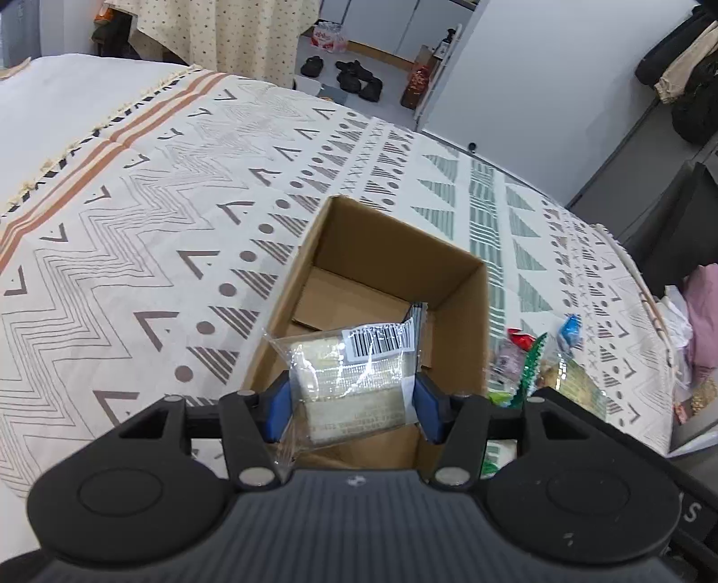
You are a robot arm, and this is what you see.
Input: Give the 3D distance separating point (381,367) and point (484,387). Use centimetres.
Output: 11.8 centimetres
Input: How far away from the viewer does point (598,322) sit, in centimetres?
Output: 46.2 centimetres
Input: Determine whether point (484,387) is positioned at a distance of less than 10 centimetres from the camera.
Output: nope
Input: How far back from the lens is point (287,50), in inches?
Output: 28.3 inches
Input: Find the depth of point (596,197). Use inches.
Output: 51.7 inches
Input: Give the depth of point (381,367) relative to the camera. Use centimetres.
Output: 13.8 centimetres
